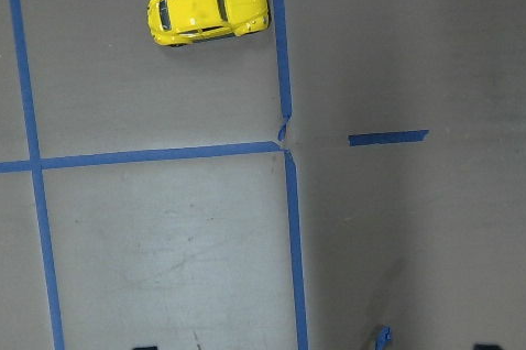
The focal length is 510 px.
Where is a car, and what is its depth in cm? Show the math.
Location: (196, 13)
Opposite edges: (147, 23), (266, 1)
Apparent size = √((266 − 147)² + (23 − 1)²) = 121 px
Physical size ≈ 10.5 cm
Distance from the camera = focal length × physical size ÷ apparent size = 510 × 10.5 ÷ 121 = 44.3 cm
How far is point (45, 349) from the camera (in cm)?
50.7
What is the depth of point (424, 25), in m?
0.465
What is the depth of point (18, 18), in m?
0.469
